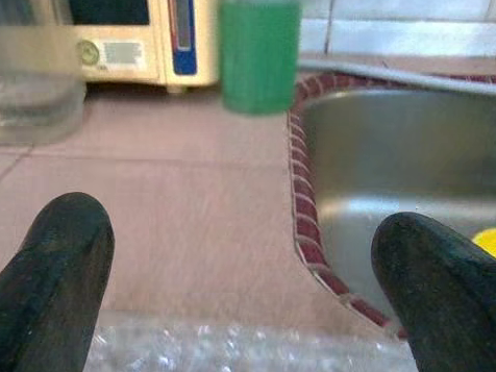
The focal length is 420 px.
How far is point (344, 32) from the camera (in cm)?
46.7
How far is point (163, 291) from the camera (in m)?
0.183
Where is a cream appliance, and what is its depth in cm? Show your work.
Pixel: (145, 16)
Edges: (75, 25), (217, 25)
Span in pixels = 217 - 75 = 142 px
Real span ~ 10.7 cm
Distance from the camera = focal length * real span / span in pixels = 420 * 10.7 / 142 = 31.6 cm
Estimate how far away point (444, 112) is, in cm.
41.3
